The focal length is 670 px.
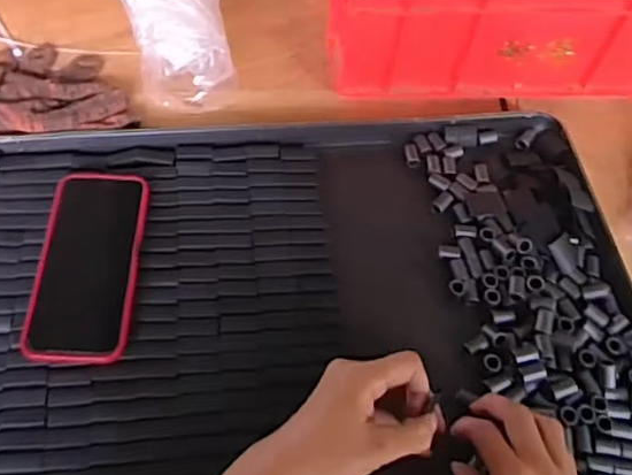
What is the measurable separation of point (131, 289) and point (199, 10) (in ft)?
0.947

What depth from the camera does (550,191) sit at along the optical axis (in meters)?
0.625

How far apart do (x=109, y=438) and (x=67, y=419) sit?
36 millimetres

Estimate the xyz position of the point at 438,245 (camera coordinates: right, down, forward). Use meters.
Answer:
(0.107, 0.005, 0.602)

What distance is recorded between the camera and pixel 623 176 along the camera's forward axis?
68.2 cm

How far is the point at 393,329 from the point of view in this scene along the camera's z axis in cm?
56.3

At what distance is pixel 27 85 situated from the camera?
2.087ft

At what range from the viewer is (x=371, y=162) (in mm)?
639

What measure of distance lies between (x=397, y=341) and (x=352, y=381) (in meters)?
0.109

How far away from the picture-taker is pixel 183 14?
0.641 meters

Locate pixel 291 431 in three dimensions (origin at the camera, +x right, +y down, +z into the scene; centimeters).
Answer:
(-1.7, 12.6, 45.1)

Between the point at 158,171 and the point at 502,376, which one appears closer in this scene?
the point at 502,376

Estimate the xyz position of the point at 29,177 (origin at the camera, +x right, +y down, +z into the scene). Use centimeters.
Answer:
(-26.3, -5.6, 59.6)

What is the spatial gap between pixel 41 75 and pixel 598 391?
0.588 m

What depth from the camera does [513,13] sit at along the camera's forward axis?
60.9 centimetres

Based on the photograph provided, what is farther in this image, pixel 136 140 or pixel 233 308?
pixel 136 140

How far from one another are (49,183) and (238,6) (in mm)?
306

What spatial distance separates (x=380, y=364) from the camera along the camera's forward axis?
0.468 meters

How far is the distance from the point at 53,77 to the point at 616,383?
588 mm

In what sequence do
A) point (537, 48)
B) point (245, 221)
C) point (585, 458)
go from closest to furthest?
point (585, 458) < point (245, 221) < point (537, 48)

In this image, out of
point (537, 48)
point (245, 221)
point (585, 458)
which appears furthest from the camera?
point (537, 48)

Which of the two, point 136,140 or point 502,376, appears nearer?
point 502,376

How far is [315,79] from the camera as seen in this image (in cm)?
69.5
